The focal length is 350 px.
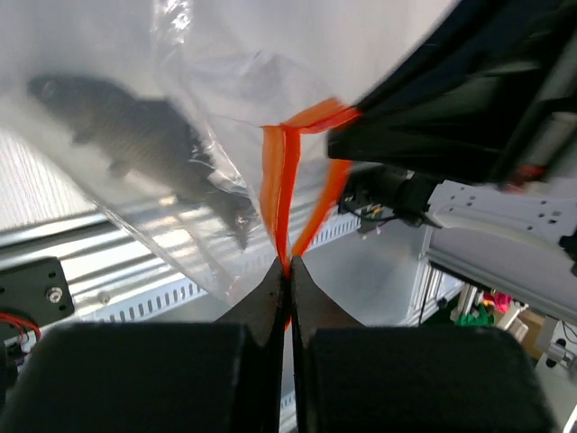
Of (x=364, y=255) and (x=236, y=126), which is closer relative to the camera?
(x=236, y=126)

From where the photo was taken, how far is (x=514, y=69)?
0.402 ft

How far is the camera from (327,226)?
0.612 meters

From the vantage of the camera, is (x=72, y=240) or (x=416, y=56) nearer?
(x=416, y=56)

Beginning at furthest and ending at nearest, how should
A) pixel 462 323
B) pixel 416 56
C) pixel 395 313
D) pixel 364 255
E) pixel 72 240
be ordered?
pixel 462 323 > pixel 395 313 > pixel 364 255 > pixel 72 240 > pixel 416 56

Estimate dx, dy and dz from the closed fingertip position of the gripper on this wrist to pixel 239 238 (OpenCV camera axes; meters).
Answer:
(-0.069, 0.016, 0.326)

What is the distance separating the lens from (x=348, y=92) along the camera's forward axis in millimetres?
536

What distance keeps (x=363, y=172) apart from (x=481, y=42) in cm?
48.2

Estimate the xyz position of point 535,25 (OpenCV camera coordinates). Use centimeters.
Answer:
(7.9, -6.0, 11.3)

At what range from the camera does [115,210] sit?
368 millimetres

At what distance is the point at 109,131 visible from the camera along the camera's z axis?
0.333 m

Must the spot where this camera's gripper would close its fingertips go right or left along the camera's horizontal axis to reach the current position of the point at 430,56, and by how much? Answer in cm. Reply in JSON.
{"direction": "right", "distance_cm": 5.9}

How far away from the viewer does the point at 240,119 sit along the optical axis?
16.30 inches

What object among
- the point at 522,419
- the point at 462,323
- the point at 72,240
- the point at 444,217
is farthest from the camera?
the point at 462,323

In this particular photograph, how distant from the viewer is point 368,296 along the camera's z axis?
0.805 meters

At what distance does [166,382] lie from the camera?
0.101 ft

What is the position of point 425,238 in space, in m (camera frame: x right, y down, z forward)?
(0.347, 0.065, 0.903)

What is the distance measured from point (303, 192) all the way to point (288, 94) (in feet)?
0.486

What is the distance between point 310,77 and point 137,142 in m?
0.247

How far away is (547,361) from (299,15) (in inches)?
42.07

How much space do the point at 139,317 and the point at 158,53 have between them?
30.0cm

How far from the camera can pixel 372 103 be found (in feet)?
0.524

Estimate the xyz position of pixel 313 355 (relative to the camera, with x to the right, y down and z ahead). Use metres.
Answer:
(0.002, 0.016, 0.039)

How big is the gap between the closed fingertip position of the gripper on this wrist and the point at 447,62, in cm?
10.0

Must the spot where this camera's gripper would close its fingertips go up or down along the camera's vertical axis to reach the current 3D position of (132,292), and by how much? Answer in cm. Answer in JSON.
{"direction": "down", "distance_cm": 7.6}

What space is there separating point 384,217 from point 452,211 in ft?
0.690

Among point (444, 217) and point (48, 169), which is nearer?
point (48, 169)
